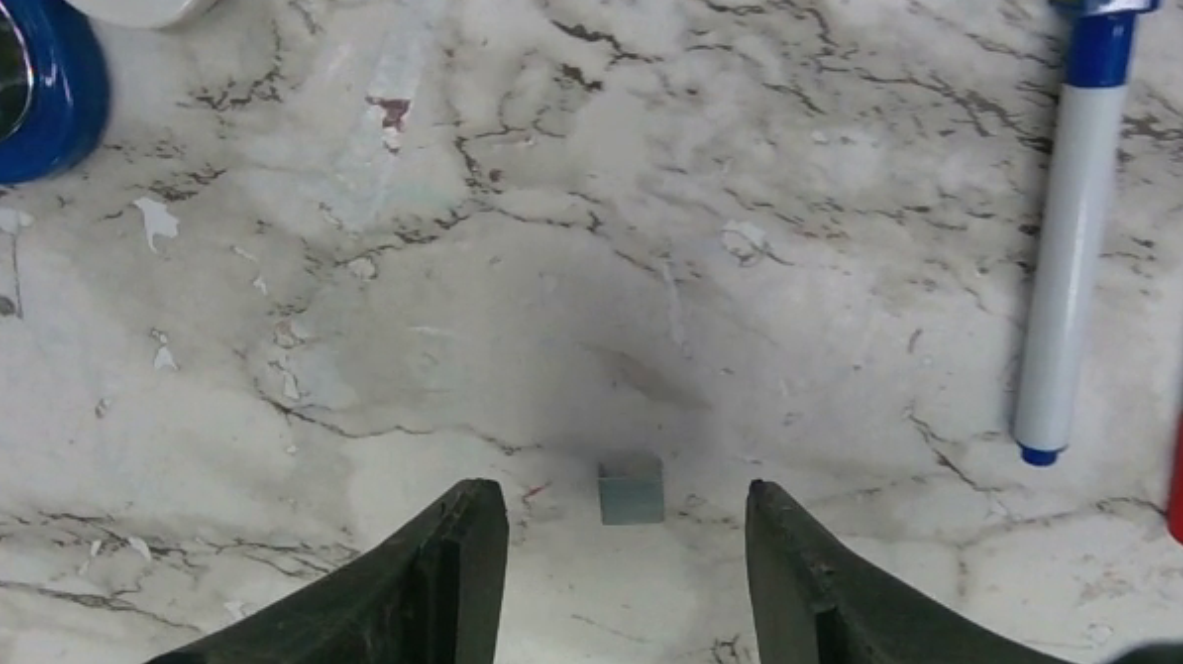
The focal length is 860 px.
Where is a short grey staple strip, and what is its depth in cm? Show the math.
Pixel: (631, 490)
Edges: (629, 455), (632, 524)
Span in pixels = √((632 - 629)² + (524 - 455)²) = 69 px
Real span ≈ 1.4 cm
Depth = focal length · real span / span in pixels = 860 · 1.4 / 69 = 17.4 cm
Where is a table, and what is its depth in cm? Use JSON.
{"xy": [641, 205], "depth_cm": 14.7}
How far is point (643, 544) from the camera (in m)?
0.184
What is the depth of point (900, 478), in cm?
17.6
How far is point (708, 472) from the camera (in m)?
0.175
